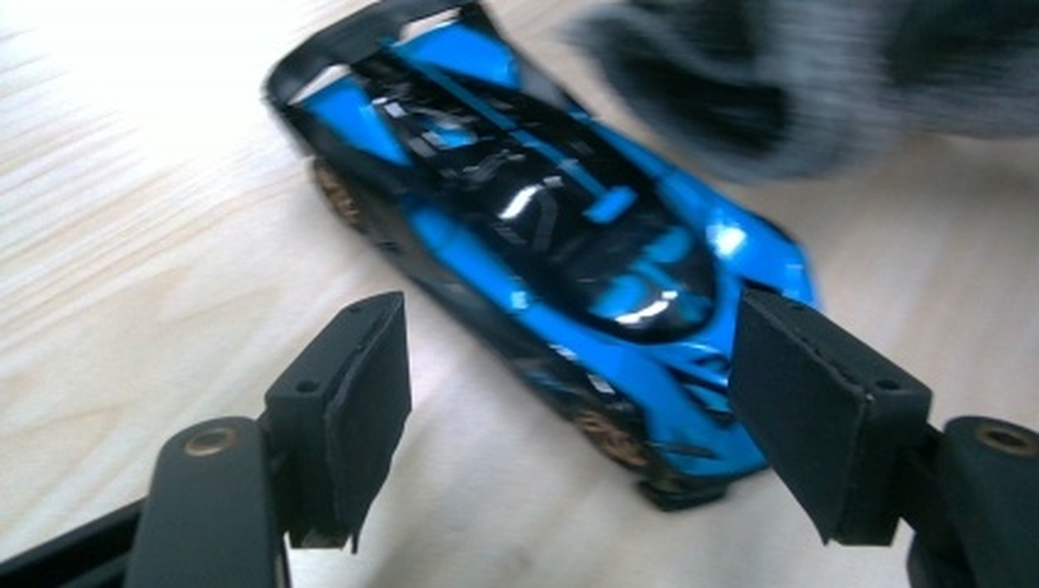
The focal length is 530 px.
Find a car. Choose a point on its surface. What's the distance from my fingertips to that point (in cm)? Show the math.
Where the fingertips would meet: pixel (565, 329), depth: about 11.4 cm
Car: pixel (581, 251), depth: about 11.9 cm
Ahead = object depth - fingertip depth = 11.9 - 11.4 = 0.5 cm
Right of the fingertips: about 0.4 cm
Down from the fingertips: about -1.7 cm
Total distance = sqrt(ahead^2 + right^2 + down^2) = sqrt(0.5^2 + 0.4^2 + (-1.7)^2) = 1.8 cm
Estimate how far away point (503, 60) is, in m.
0.142
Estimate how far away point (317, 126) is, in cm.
12.6
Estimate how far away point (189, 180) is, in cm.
14.7
